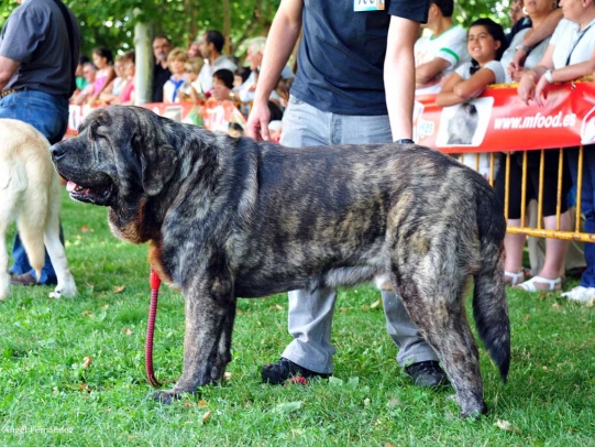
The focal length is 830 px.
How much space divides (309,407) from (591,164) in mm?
4183

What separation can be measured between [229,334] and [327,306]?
642 mm

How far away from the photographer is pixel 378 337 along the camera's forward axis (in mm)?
5577

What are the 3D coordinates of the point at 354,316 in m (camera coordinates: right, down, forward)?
(0.43, 0.70, 6.27)

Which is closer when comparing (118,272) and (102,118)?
(102,118)

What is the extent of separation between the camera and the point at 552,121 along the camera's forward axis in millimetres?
7233

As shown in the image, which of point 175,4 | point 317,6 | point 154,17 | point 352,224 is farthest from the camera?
point 175,4

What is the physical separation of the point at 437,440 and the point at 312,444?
1.78ft

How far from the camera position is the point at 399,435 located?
369 centimetres

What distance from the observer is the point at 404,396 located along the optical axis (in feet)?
13.8

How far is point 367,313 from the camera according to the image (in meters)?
6.46

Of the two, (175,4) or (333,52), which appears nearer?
(333,52)

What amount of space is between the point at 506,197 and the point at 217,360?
4.49 m

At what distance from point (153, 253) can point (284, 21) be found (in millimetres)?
1714

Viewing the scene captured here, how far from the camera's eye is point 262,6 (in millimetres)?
18477

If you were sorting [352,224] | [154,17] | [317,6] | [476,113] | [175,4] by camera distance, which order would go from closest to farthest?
1. [352,224]
2. [317,6]
3. [476,113]
4. [154,17]
5. [175,4]

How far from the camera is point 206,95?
1291cm

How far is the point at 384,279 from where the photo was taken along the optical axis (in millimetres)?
3989

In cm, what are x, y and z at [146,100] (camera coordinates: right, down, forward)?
(-256, -208, 1403)

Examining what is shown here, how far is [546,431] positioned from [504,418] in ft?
0.67

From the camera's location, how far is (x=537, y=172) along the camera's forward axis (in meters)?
7.76

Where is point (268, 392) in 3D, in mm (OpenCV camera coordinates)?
(-149, 878, 4307)

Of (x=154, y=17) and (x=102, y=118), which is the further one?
(x=154, y=17)
